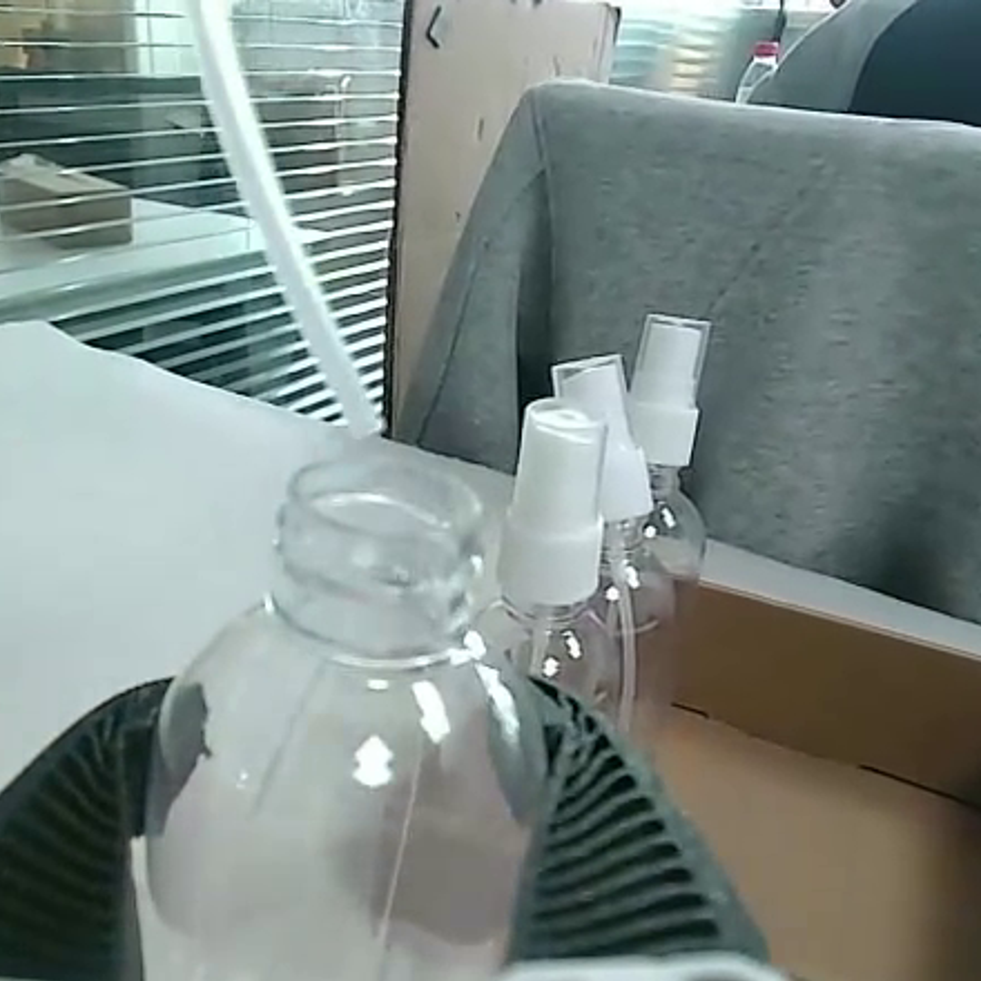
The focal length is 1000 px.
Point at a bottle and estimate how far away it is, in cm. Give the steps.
Pixel: (351, 763)
Edge pixels: (153, 760), (545, 767)
Span in the image = sqrt((545 - 153)^2 + (767 - 760)^2) = 392 px
Physical span: about 4.6 cm
Distance from the camera = focal length * physical span / span in the image = 1000 * 4.6 / 392 = 11.7 cm
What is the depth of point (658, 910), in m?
0.092
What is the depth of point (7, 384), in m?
0.607
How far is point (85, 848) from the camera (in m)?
0.098
